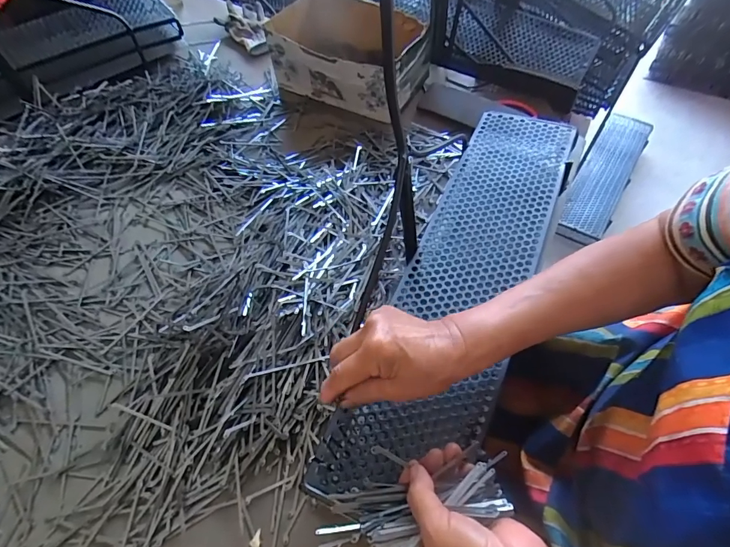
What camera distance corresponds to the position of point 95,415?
1.619 ft

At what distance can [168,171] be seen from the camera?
0.730m

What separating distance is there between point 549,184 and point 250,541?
563 mm

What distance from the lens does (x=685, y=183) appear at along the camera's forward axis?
1.419 metres

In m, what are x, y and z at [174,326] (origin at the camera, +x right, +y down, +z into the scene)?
(-0.250, 0.070, 0.535)

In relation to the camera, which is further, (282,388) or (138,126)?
(138,126)

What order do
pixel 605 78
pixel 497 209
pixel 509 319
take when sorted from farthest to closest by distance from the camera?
pixel 605 78, pixel 497 209, pixel 509 319

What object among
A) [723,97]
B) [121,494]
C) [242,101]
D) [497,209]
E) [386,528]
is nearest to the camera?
[386,528]

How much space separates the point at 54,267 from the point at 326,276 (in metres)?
0.423

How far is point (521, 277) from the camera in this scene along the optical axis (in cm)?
48.0

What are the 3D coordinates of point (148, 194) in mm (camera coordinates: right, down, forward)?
(-374, -136, 704)

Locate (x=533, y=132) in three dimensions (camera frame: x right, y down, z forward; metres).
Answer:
(0.255, -0.213, 0.617)

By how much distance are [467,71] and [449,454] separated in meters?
0.772

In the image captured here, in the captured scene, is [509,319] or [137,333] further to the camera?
[137,333]

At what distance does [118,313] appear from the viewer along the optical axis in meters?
0.569

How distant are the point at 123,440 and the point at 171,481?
0.083 metres

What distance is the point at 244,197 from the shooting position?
2.260 feet

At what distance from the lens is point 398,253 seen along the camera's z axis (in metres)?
0.613

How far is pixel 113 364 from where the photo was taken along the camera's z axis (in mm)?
525

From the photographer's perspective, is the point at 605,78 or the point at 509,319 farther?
the point at 605,78

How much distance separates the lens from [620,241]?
35.7cm

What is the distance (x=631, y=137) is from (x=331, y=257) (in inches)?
51.06

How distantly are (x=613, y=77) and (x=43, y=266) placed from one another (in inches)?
47.92
